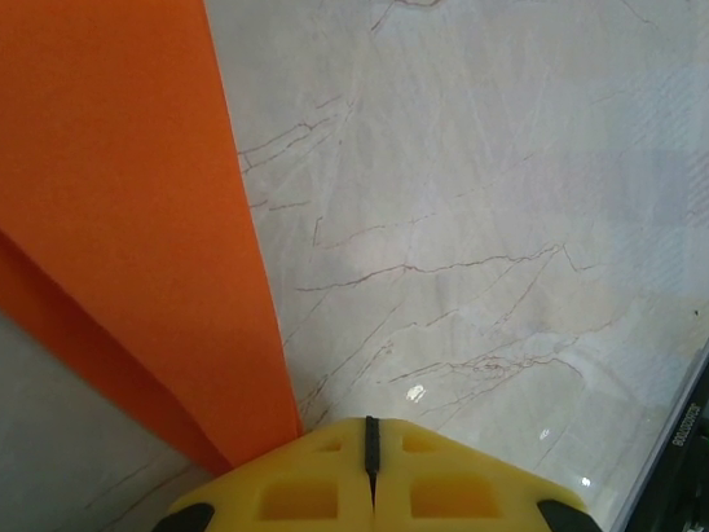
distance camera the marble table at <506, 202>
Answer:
130 mm
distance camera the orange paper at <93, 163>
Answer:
58 mm
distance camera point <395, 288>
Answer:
104 mm
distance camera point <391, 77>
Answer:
94 mm
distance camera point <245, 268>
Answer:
75 mm
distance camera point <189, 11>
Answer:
64 mm
